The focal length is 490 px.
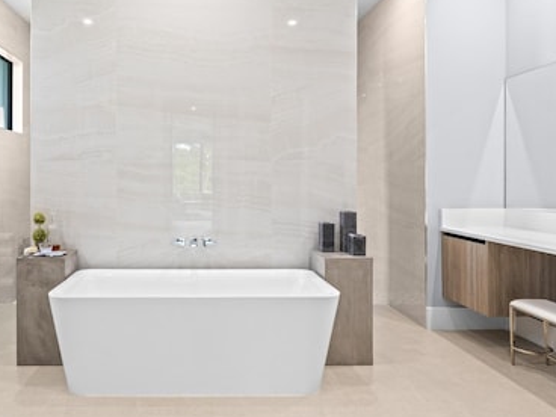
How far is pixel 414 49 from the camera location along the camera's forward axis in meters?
4.25

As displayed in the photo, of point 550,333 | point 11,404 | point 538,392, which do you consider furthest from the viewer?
point 550,333

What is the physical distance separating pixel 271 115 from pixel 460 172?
1.67 meters

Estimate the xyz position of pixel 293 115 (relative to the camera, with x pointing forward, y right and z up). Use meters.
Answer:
(3.53, 0.10, 0.67)

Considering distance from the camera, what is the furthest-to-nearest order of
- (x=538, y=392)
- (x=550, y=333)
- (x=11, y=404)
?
(x=550, y=333) > (x=538, y=392) > (x=11, y=404)

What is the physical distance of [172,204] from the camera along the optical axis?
11.1 feet

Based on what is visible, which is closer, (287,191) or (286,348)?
(286,348)

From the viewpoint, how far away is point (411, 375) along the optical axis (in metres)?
3.22

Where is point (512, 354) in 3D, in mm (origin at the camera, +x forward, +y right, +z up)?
(3512, 1473, -926)

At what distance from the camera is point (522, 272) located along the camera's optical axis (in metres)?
3.76

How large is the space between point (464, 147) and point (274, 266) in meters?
1.86

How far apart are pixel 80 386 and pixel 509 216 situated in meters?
3.37

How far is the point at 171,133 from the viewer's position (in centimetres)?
337

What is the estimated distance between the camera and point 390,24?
467cm

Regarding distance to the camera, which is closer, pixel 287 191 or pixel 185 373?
pixel 185 373

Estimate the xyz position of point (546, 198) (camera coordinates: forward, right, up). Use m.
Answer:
(3.81, 1.84, 0.08)

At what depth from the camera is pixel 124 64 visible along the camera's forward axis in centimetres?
328

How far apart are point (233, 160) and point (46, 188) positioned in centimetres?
135

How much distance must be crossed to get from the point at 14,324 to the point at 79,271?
1068 millimetres

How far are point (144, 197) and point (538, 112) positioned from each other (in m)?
2.90

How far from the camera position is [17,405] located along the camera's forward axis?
2444 mm

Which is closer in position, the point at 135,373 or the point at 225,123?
the point at 135,373

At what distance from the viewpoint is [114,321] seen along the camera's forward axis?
254 cm
